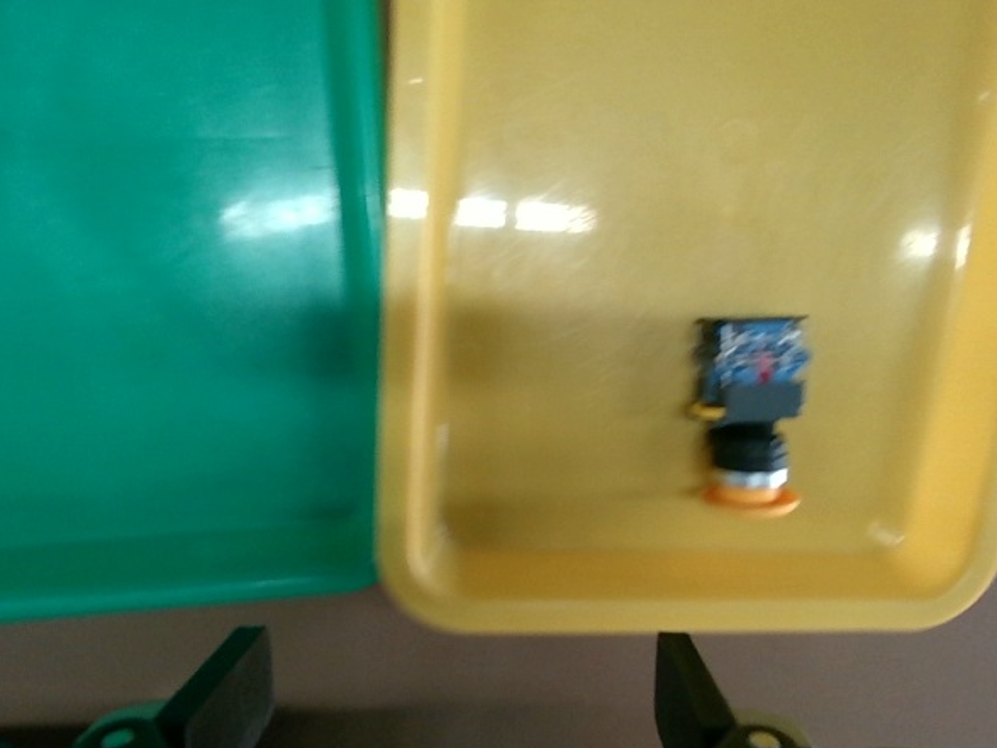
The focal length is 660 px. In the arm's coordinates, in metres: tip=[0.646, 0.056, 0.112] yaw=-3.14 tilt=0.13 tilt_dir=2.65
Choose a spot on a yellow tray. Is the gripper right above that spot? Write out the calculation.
Yellow tray: pixel (619, 170)
Spot straight below the gripper: (454, 507)
Gap right in the picture: about 0.067 m
Gap up in the picture: about 0.134 m
Picture right, in the arm's axes = (cos(yaw), sin(yaw)) = (cos(-3.14), sin(-3.14)) = (-1.000, -0.002)
Picture up, in the arm's axes = (-sin(yaw), cos(yaw)) = (0.002, -1.000)
Move = gap right * picture right + gap up * picture up = 0.067 * (-1.000, -0.002) + 0.134 * (0.002, -1.000) = (-0.067, -0.134) m
Target = tip + move = (0.646, 0.056) + (-0.067, -0.134) = (0.579, -0.078) m
Length of the move = sqrt((-0.067)^2 + (-0.134)^2) = 0.150 m
Lined up (within 0.02 m)? 0.150 >= 0.02, so no
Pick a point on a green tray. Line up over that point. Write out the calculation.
Green tray: pixel (175, 185)
Spot straight below the gripper: (454, 507)
Gap right in the picture: about -0.098 m
Gap up in the picture: about 0.127 m
Picture right, in the arm's axes = (cos(yaw), sin(yaw)) = (cos(-3.14), sin(-3.14)) = (-1.000, -0.002)
Picture up, in the arm's axes = (-sin(yaw), cos(yaw)) = (0.002, -1.000)
Move = gap right * picture right + gap up * picture up = -0.098 * (-1.000, -0.002) + 0.127 * (0.002, -1.000) = (0.098, -0.127) m
Target = tip + move = (0.646, 0.056) + (0.098, -0.127) = (0.744, -0.071) m
Length of the move = sqrt(0.098^2 + (-0.127)^2) = 0.160 m
Lined up before moving (within 0.02 m)? 0.160 >= 0.02, so no
